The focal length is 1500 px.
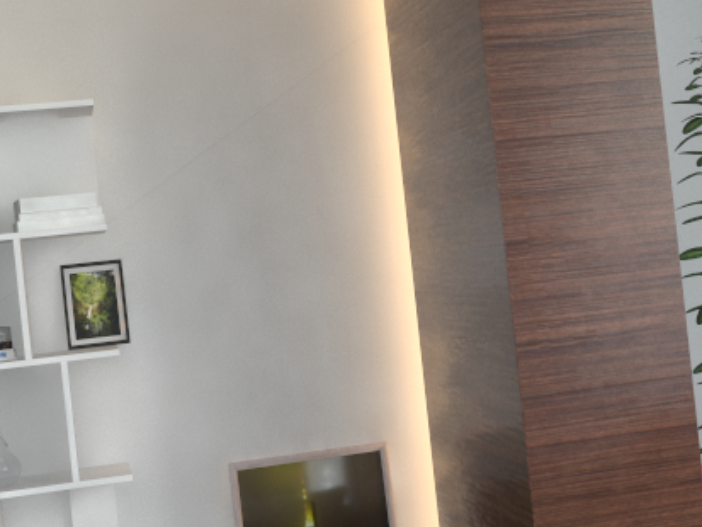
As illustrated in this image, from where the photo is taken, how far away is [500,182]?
366 cm

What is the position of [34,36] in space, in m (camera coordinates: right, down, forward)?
(-0.95, -0.69, 4.61)

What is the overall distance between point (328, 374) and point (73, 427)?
83 centimetres

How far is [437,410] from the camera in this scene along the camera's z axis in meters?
4.55

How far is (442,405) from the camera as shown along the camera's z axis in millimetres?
4476

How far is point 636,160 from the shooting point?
3.73 meters

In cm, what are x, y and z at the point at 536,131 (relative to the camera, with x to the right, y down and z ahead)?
(46, -33, 368)

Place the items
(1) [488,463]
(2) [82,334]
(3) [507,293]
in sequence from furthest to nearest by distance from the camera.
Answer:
(2) [82,334] > (1) [488,463] > (3) [507,293]

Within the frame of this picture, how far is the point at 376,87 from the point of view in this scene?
4798 mm

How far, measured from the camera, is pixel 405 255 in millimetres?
4809

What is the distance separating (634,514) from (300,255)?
1494 mm

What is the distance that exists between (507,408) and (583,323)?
298mm

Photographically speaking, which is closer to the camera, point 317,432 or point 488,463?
point 488,463

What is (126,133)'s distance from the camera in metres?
4.66

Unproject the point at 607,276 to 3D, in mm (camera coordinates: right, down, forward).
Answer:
(640, 32, 3711)

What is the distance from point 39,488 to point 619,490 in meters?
1.64

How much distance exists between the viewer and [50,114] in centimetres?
446

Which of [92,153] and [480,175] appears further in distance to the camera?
[92,153]

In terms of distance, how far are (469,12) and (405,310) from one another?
1.32m

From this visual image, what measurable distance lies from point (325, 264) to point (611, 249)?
4.19 ft

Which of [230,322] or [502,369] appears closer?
[502,369]

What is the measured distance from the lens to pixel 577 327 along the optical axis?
12.1 feet

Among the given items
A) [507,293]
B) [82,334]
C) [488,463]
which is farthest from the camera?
[82,334]
